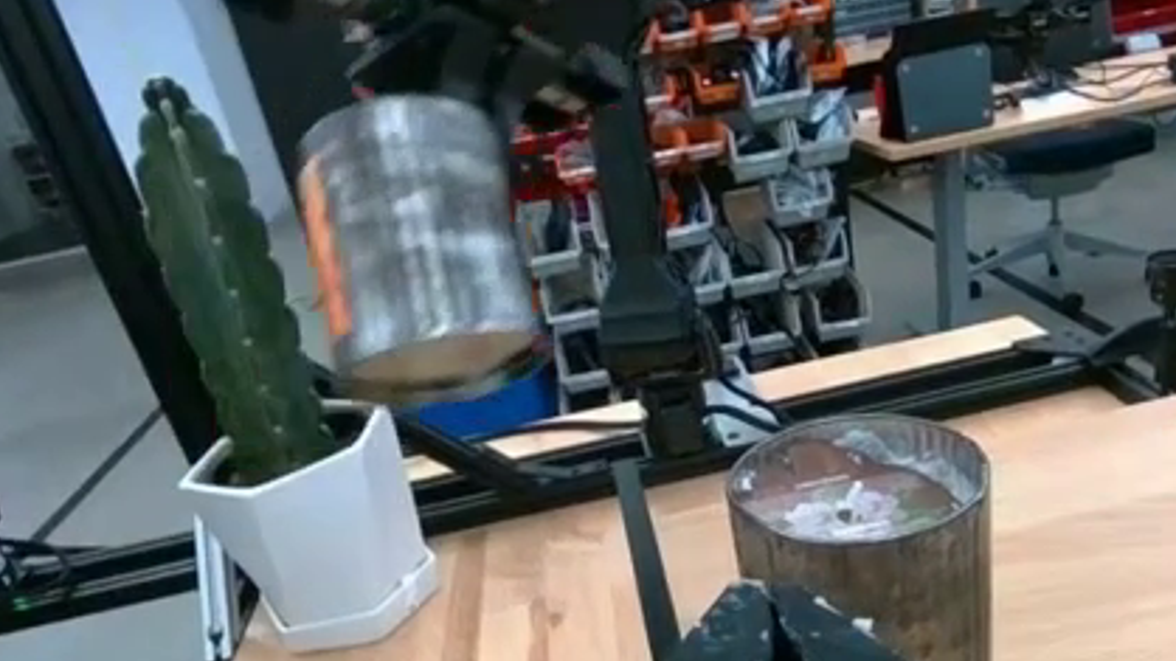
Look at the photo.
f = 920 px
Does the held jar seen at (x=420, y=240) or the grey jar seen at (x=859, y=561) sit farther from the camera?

The held jar

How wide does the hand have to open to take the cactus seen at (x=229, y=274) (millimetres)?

66 millimetres

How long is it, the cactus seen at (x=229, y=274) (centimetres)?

24.7 centimetres

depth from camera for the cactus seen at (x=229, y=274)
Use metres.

0.557 metres

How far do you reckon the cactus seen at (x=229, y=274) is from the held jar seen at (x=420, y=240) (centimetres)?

32.4 centimetres

